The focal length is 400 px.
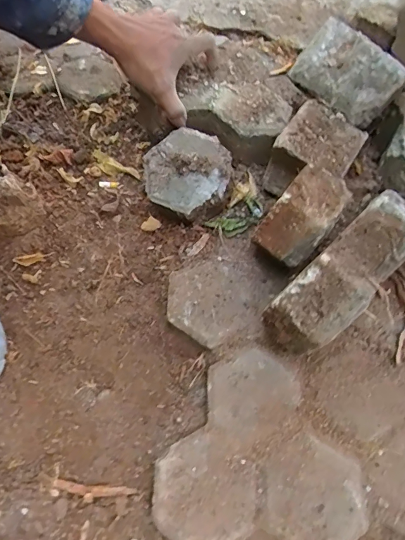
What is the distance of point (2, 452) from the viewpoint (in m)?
0.404

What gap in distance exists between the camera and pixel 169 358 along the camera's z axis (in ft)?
1.460

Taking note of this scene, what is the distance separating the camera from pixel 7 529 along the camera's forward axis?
36.2cm

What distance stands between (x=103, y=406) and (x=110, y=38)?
1.279 feet

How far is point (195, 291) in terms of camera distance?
17.46 inches

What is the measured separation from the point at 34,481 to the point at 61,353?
12.8cm

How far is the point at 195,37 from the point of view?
0.455m

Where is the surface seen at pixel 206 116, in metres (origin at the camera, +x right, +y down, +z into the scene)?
(0.005, -0.198, 0.507)

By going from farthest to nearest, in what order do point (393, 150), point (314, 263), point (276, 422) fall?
point (393, 150)
point (276, 422)
point (314, 263)

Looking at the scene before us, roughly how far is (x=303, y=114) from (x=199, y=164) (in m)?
0.143

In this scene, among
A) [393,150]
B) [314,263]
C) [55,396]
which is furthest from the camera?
[393,150]

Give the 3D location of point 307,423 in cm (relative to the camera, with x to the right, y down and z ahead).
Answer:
(10.4, 15.2, 39.0)

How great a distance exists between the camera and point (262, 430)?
0.385 metres

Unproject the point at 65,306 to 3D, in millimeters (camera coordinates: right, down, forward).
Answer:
(-161, 43, 464)

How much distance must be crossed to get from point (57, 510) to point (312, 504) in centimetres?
23.5

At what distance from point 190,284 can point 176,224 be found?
89 millimetres

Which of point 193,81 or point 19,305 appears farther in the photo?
point 193,81

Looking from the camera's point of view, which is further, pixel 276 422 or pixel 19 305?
pixel 19 305

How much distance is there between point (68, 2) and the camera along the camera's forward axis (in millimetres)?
381

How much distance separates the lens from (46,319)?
17.88 inches

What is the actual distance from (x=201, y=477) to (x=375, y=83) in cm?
47.6

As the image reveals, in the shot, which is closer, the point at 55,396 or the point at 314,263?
the point at 314,263

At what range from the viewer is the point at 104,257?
48.5 centimetres
